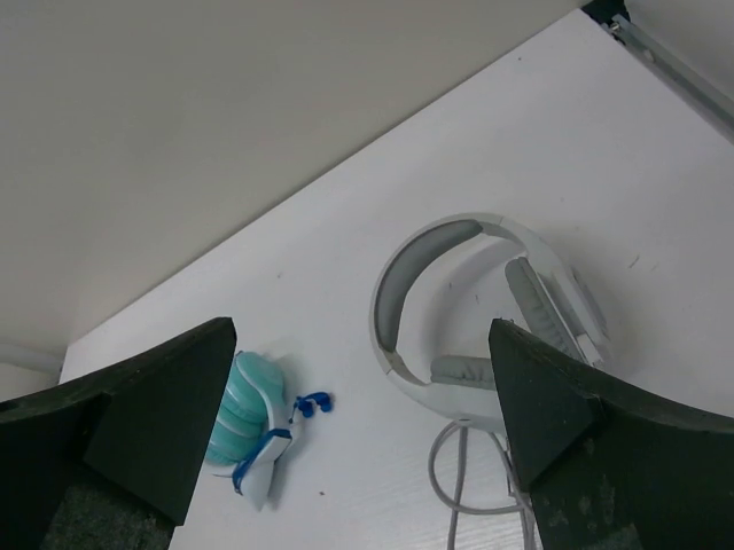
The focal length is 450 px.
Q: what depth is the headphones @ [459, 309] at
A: 18.7 inches
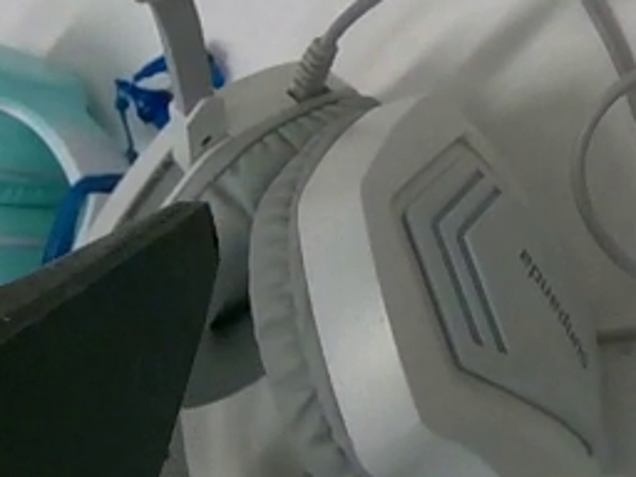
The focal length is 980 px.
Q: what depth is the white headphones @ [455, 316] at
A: 8.7 inches
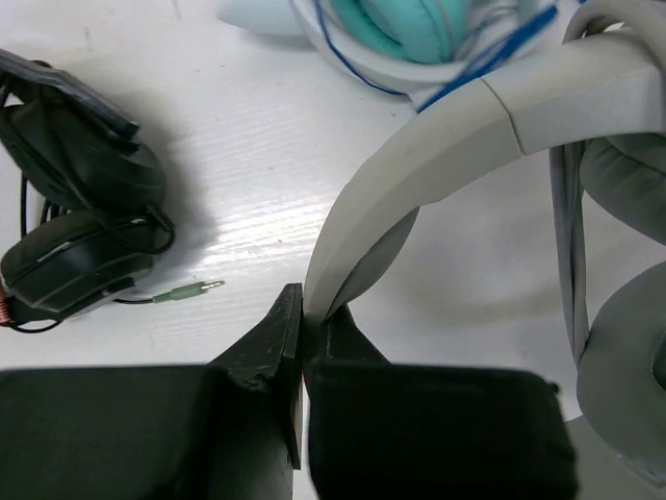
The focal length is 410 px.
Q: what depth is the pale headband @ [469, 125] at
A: 3.2 inches
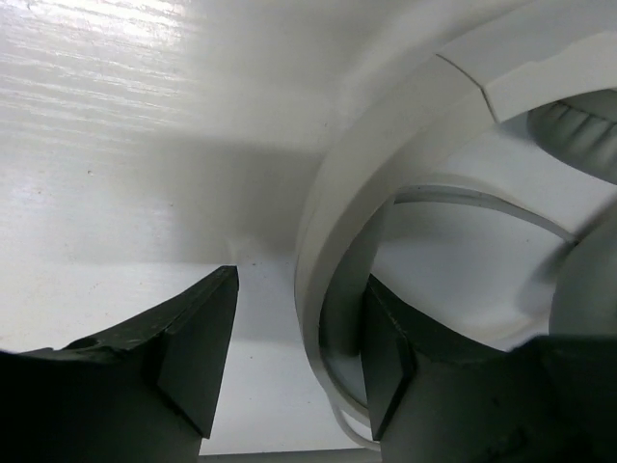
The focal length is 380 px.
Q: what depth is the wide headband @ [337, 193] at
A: 4.0 inches
